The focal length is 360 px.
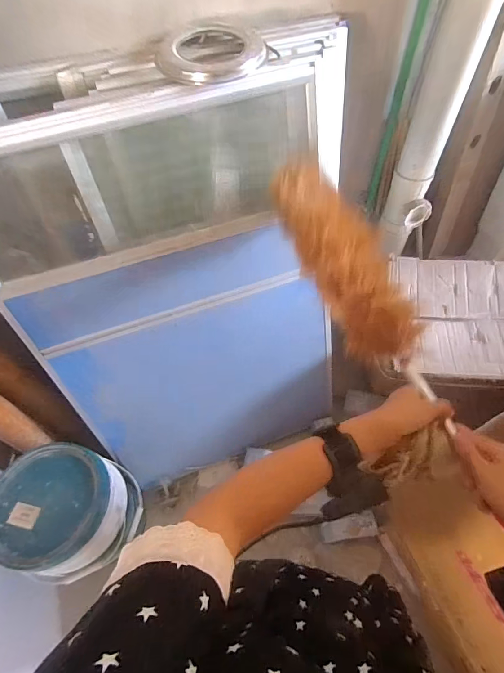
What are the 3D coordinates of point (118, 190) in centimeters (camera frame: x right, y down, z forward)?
(-28.1, -30.8, 75.1)

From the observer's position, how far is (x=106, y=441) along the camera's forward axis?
1161 mm

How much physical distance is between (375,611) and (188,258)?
76.0cm

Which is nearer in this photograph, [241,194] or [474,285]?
[241,194]

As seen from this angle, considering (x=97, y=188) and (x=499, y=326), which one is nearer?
(x=97, y=188)

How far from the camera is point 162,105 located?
2.120ft

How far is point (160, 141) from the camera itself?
72.1 centimetres

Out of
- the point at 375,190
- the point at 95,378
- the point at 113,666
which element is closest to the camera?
the point at 113,666

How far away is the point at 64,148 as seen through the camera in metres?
0.67

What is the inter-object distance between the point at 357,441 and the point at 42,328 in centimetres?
79.5

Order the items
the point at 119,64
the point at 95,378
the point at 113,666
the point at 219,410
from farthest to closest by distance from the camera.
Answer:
1. the point at 219,410
2. the point at 95,378
3. the point at 119,64
4. the point at 113,666

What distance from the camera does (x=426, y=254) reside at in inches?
55.93

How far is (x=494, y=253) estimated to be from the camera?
1394 mm

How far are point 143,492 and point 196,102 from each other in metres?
1.20

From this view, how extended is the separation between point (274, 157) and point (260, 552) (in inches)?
45.98

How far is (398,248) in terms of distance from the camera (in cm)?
125.5

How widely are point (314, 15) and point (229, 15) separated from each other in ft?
0.66

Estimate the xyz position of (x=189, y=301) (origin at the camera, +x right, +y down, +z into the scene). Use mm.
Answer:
(-163, -91, 933)

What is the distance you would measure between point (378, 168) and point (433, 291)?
44.2 cm

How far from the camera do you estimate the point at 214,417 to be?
56.28 inches

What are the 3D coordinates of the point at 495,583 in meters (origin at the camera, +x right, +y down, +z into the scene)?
(0.226, 0.230, 0.331)

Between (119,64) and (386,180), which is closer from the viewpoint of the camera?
(119,64)

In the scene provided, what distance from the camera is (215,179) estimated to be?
0.77 meters
